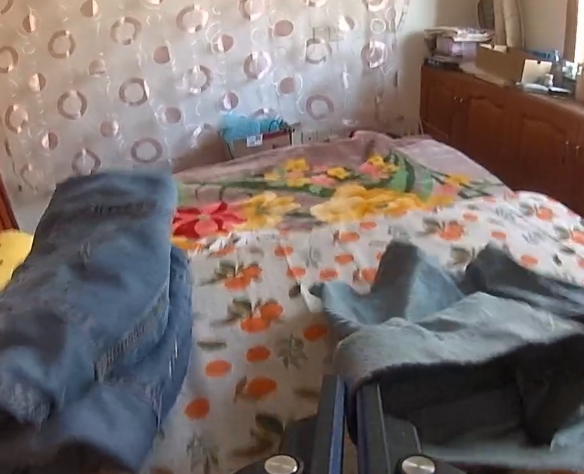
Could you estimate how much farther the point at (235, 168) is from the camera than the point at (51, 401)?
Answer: approx. 4.0 ft
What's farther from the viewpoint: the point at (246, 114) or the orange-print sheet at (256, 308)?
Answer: the point at (246, 114)
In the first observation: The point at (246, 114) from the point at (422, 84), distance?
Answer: approx. 3.4 ft
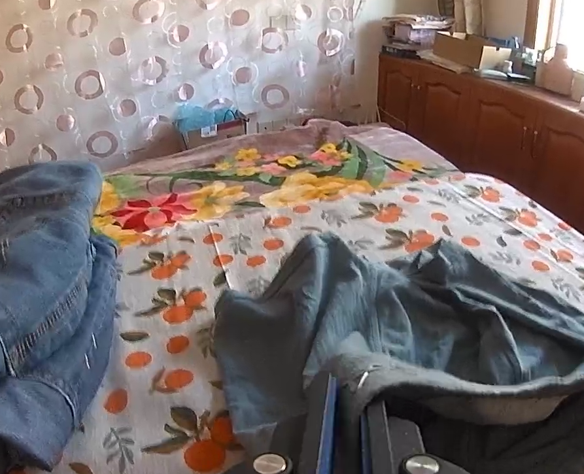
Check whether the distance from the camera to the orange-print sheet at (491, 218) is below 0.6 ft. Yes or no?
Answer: no
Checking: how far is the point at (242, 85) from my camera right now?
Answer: approx. 6.7 ft
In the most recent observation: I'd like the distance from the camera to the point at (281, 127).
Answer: approx. 7.2 ft
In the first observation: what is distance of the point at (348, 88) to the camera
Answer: approx. 7.0 ft
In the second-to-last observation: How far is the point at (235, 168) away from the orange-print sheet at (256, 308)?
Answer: approx. 3.5 ft
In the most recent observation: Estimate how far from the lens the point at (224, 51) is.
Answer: approx. 6.3 ft
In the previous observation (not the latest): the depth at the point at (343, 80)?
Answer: approx. 6.9 ft
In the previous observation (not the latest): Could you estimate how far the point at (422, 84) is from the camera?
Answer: approx. 7.3 ft
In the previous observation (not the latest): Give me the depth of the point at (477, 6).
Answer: approx. 6.8 ft
